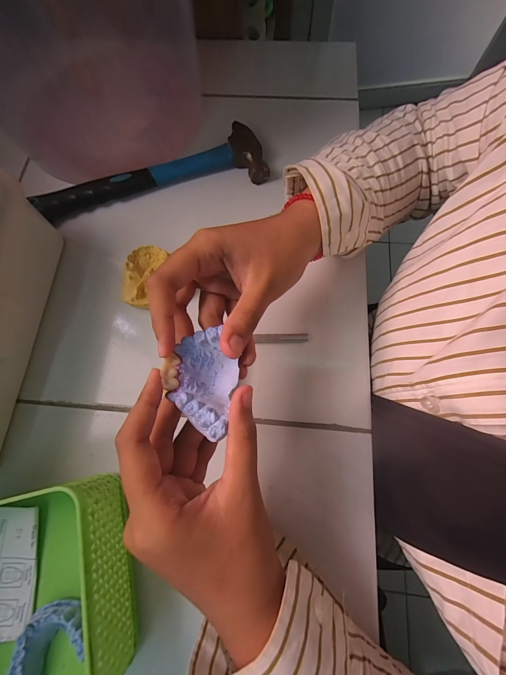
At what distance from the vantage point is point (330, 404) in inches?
10.02

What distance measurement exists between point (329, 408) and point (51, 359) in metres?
0.300

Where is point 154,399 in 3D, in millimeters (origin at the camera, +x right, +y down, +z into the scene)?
(-53, 34, 154)

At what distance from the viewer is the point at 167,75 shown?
344 mm

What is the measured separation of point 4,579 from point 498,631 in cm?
30.8

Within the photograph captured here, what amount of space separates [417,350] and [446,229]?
95 millimetres

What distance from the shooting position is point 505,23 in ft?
3.628

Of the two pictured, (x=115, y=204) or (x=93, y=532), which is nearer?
(x=93, y=532)

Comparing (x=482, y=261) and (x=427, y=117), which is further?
(x=427, y=117)

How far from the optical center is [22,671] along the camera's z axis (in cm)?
18.3

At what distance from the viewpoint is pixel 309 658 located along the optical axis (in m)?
0.134

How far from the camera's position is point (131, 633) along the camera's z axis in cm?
19.6

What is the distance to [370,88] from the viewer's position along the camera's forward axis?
129.8cm

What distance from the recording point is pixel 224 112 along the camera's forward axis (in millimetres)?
383

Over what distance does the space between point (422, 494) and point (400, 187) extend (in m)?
0.238

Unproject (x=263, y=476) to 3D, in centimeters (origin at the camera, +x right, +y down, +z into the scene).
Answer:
(0.9, 11.6, 23.7)

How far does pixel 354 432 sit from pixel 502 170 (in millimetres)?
211

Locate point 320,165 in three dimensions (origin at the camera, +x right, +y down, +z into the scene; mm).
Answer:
(50, -129, 213)

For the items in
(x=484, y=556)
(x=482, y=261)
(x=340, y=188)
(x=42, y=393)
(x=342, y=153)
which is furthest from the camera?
(x=42, y=393)

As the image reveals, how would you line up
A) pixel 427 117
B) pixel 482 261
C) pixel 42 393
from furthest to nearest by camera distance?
pixel 42 393 → pixel 427 117 → pixel 482 261

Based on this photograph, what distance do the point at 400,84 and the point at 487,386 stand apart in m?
1.764

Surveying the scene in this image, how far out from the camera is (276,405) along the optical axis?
0.838 ft

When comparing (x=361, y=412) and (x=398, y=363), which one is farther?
(x=361, y=412)
